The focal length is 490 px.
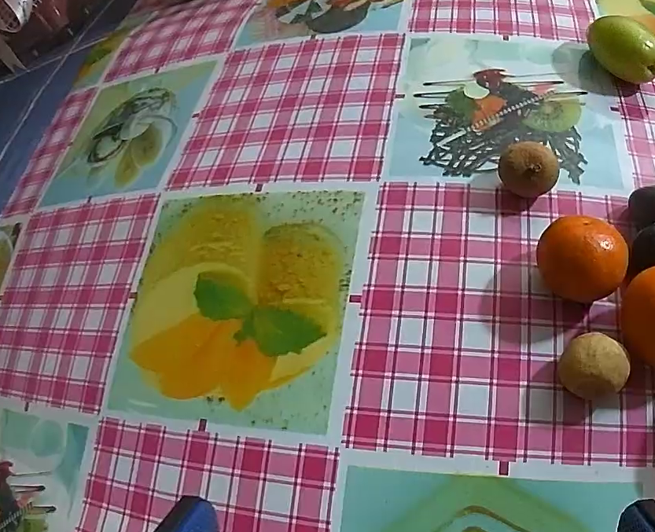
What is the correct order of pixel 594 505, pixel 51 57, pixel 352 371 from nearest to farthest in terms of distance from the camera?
pixel 594 505
pixel 352 371
pixel 51 57

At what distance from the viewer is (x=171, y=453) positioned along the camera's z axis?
0.621ft

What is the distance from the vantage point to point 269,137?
0.866 feet

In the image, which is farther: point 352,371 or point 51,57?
point 51,57

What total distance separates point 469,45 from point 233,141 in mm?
150

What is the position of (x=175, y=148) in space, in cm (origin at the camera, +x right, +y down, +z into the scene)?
(-9.4, -7.4, 28.2)

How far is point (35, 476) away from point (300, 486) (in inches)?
5.92

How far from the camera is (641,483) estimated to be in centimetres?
13.6

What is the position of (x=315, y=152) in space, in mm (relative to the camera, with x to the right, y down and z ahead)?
(-7, -59, 249)

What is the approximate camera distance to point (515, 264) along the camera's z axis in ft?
0.63

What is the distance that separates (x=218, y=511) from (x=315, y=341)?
80 millimetres

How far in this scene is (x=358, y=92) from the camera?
266mm

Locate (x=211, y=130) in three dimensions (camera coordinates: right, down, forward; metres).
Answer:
(-0.072, -0.084, 0.282)

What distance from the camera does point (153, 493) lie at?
0.596 ft

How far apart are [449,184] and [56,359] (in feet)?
0.73

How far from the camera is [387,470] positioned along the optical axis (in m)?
0.16

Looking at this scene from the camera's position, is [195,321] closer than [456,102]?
Yes

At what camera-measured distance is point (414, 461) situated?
0.536ft

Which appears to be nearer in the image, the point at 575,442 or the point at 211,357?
the point at 575,442

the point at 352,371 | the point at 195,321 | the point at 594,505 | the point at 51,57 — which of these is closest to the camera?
the point at 594,505

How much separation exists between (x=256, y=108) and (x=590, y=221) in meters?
0.20

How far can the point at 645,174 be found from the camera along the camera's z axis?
198mm

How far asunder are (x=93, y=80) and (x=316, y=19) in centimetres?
19.9
